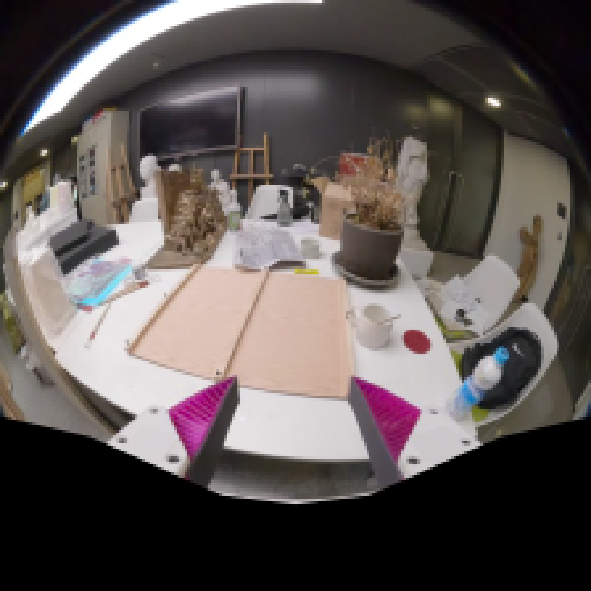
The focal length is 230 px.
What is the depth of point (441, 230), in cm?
301.3
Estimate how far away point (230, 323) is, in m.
0.605
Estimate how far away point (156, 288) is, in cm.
71.8
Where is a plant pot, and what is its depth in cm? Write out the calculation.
Pixel: (368, 254)
Opposite edges: (340, 240), (393, 257)
Size in the image = sqrt((393 - 340)**2 + (257 - 240)**2) = 56 px
True size ~ 19.4 cm
Depth = focal length * true size / size in the image = 230 * 19.4 / 56 = 79.7 cm
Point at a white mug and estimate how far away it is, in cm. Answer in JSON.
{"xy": [373, 325], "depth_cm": 52.4}
